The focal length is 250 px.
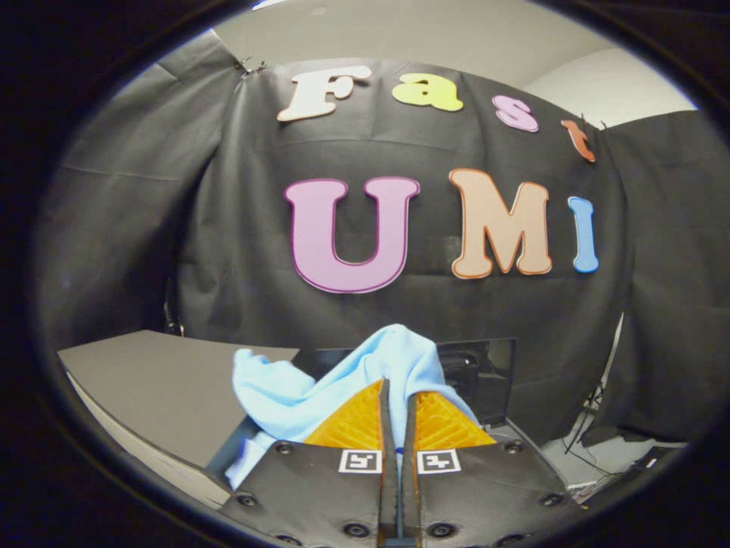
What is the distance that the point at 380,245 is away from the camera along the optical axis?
55.2 cm

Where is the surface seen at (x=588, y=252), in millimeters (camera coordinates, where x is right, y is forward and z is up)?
(719, 569, 95)

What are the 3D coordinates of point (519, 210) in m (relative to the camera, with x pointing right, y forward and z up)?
(0.392, 0.536, 0.197)

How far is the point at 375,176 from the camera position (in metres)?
0.541

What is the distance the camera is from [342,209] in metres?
0.553

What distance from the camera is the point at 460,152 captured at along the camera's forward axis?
1.782 ft

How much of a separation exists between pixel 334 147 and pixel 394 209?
244mm

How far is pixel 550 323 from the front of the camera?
574 mm

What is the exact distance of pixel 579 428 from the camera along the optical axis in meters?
0.666

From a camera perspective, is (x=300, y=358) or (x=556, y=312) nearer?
(x=300, y=358)

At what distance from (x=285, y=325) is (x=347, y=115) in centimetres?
64.2

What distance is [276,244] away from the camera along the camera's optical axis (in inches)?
22.54

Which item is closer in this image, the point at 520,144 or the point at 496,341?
the point at 496,341

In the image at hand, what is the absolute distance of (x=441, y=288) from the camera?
559 mm

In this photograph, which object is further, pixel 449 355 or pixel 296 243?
pixel 296 243

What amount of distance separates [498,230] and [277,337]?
0.621 m

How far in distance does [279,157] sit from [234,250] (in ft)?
0.958
